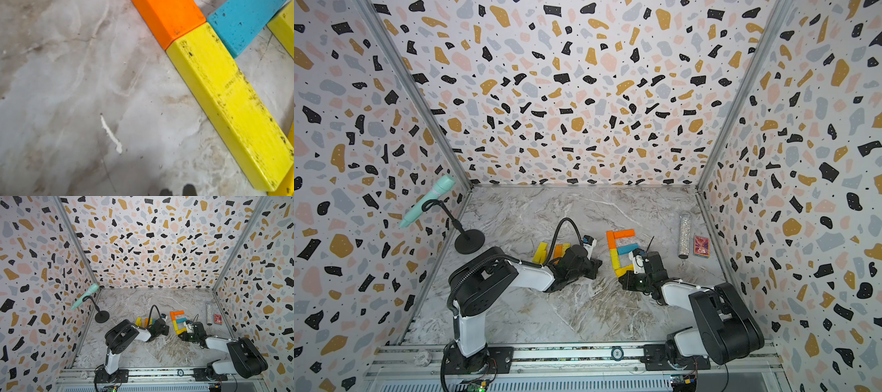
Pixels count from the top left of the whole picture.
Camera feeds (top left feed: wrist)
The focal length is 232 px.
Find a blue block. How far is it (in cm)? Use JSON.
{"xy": [246, 12], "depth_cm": 15.6}
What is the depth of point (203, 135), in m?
0.13
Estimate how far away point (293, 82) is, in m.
0.17
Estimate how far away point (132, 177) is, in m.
0.11
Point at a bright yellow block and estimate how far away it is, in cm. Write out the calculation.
Position in the image: (232, 105)
Opposite edges: (212, 124), (256, 94)
Span in the image = √((256 − 212)² + (124 − 94)²) = 53 px
Actual span ≈ 3.1 cm
Distance from the camera = focal length × actual span / span in the image = 232 × 3.1 / 53 = 13.6 cm
